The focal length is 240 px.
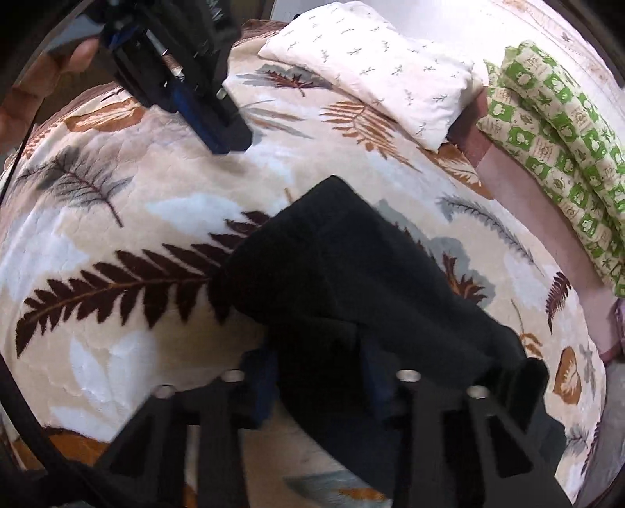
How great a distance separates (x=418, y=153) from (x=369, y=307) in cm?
28.9

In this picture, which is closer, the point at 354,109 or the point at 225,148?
the point at 225,148

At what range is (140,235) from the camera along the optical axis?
0.119 meters

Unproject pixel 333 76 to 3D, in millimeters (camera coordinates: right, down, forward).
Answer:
(23, -310, 297)

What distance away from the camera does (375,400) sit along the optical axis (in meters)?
0.070

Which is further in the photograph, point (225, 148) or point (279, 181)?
point (279, 181)

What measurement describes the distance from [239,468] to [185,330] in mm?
82

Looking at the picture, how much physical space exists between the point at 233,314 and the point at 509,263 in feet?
1.047

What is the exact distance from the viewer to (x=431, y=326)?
132mm

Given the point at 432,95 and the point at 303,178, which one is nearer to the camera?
the point at 303,178

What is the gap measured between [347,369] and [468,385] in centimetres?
9.1

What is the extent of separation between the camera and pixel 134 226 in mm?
120

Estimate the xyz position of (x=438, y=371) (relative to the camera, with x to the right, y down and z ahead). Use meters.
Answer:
(0.071, 0.061, 0.120)

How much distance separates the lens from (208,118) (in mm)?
97

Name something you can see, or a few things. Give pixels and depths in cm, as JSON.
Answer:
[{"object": "white pillow", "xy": [371, 67], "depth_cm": 26.7}, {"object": "pants", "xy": [352, 281], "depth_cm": 12.8}]

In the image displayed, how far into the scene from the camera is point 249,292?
12.0 centimetres

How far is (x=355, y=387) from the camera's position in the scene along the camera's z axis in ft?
0.337

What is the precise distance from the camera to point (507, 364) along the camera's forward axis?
0.131m
